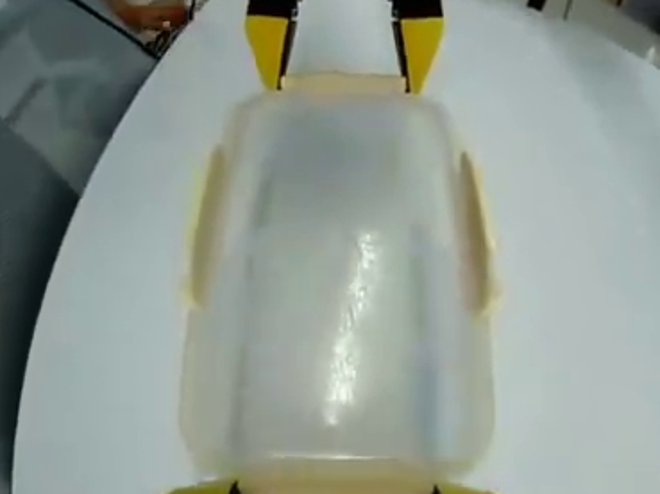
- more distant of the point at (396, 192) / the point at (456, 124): The point at (456, 124)
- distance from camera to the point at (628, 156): 12.0 inches
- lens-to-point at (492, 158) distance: 11.0 inches
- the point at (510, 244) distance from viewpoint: 9.5 inches
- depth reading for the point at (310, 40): 14.2 inches
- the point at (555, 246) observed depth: 9.5 inches
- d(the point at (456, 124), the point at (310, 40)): 7.1 inches
